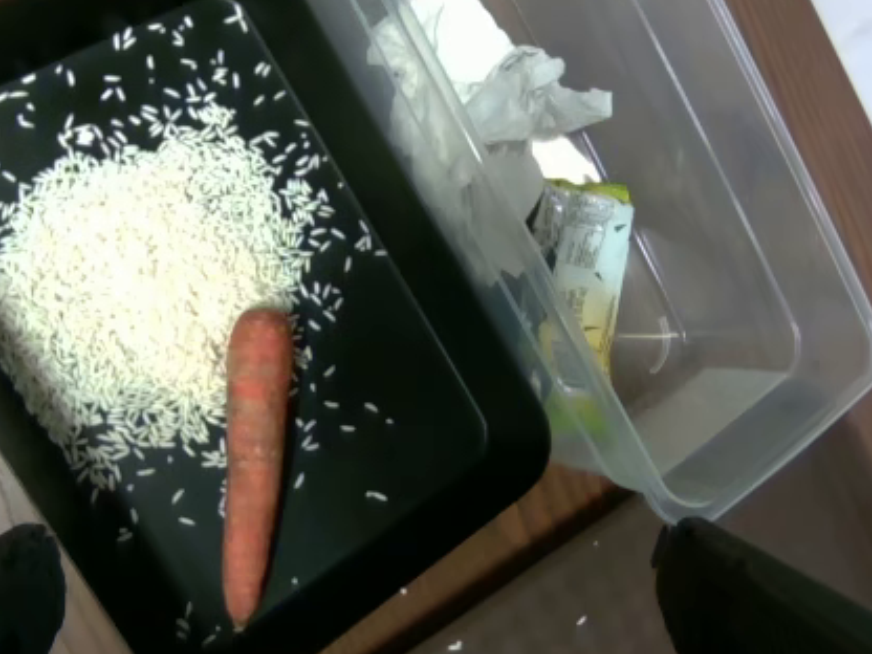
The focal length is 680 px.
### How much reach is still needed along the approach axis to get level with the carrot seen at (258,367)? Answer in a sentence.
Along the gripper's pointing direction, the carrot lies ahead of the fingertips by 17 centimeters.

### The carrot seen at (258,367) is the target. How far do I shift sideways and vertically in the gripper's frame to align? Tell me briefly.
Shift 4 centimeters left and 7 centimeters down.

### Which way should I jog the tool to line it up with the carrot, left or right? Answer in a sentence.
To center on the carrot, the arm must translate left.

